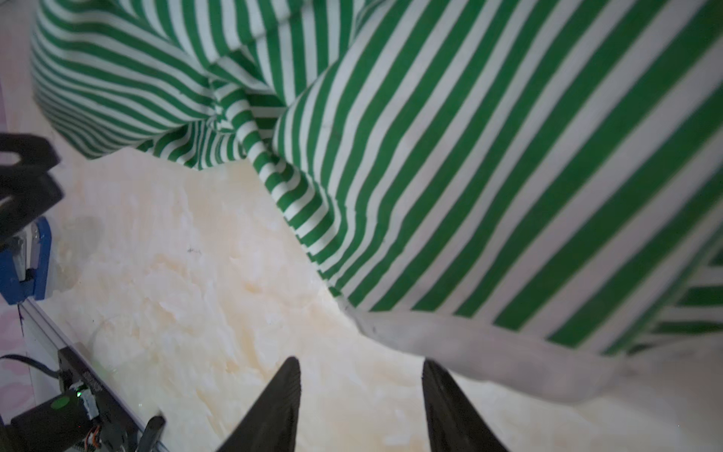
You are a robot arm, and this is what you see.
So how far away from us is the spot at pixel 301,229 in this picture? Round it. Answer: 5 in.
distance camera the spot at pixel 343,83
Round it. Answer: 3 in.
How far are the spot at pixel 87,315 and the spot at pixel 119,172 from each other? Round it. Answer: 9 in.
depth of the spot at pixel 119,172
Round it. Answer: 9 in.
